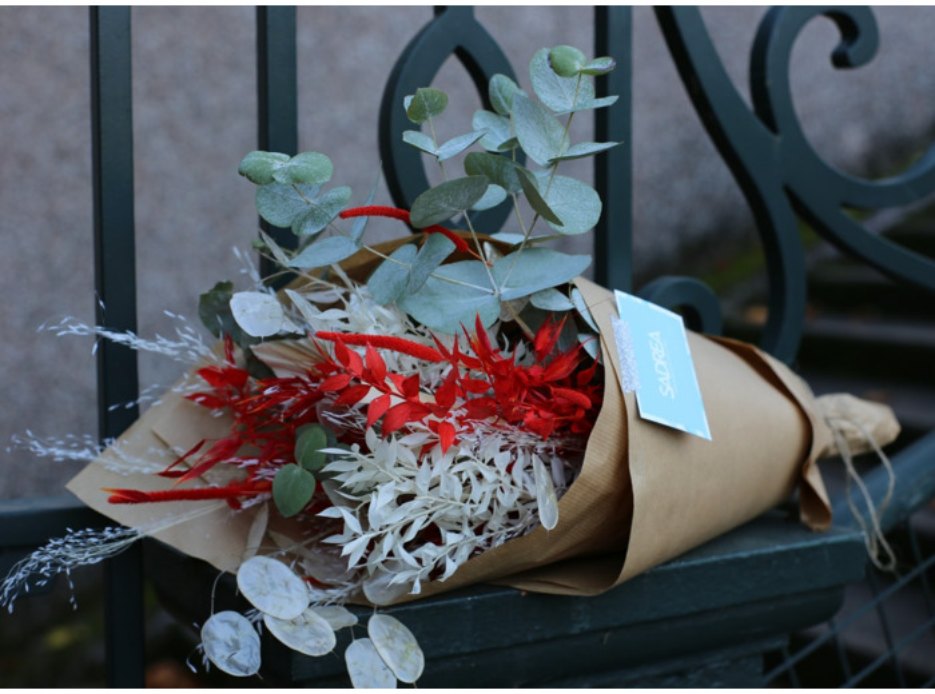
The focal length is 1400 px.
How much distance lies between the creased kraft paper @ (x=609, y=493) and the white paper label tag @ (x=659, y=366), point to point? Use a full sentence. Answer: The distance of the creased kraft paper @ (x=609, y=493) from the white paper label tag @ (x=659, y=366) is about 8.5 centimetres.
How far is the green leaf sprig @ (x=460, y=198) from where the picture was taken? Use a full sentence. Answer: The scene depth at the green leaf sprig @ (x=460, y=198) is 68.5 centimetres.
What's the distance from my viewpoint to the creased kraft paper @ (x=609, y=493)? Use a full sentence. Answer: The z-distance from the camera to the creased kraft paper @ (x=609, y=493) is 72.4 centimetres.
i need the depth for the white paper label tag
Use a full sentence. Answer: From where the picture was taken, the white paper label tag is about 76.8 centimetres away.
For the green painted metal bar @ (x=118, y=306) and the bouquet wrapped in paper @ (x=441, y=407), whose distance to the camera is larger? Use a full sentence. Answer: Given the green painted metal bar @ (x=118, y=306) and the bouquet wrapped in paper @ (x=441, y=407), the farther one from the lens is the green painted metal bar.
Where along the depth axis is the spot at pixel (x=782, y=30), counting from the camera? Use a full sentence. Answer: Looking through the camera, the spot at pixel (x=782, y=30) is about 94.0 centimetres away.
